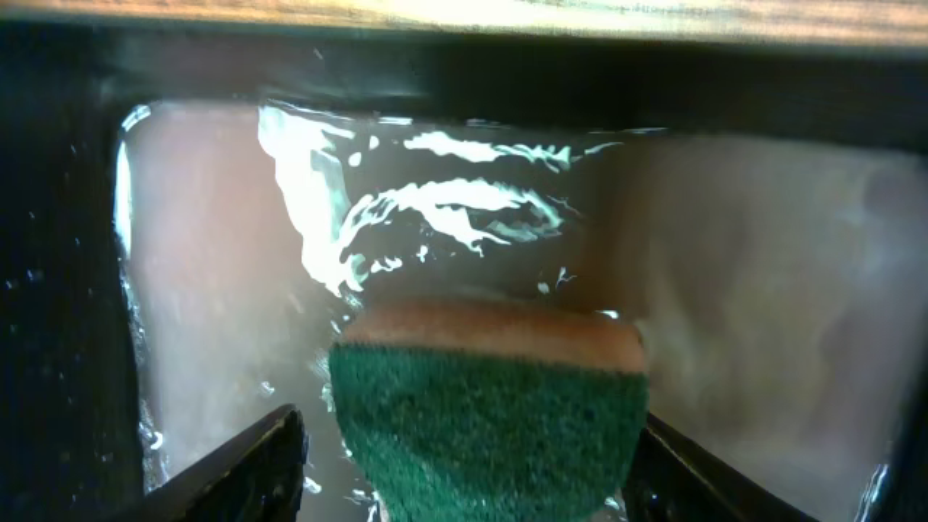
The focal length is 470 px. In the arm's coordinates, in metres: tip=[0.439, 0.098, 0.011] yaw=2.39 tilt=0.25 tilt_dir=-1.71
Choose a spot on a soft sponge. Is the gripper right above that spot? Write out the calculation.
Soft sponge: pixel (486, 421)
Going straight down, the gripper lands at: (458, 431)
Offset right in the image ≈ 0.007 m
Offset up in the image ≈ 0.010 m
Image right, in the arm's axes = (cos(yaw), sin(yaw)) = (cos(2.39), sin(2.39)) = (-0.731, 0.683)
Image up, in the arm's axes = (-sin(yaw), cos(yaw)) = (-0.683, -0.731)
Move = offset right · image right + offset up · image up = 0.007 · (-0.731, 0.683) + 0.010 · (-0.683, -0.731) = (-0.012, -0.003) m
New position = tip + move = (0.439, 0.098) + (-0.012, -0.003) = (0.427, 0.095) m
Distance to move = √((-0.012)² + (-0.003)²) = 0.012 m
Lined up (within 0.02 m)? 0.012 < 0.02, so yes
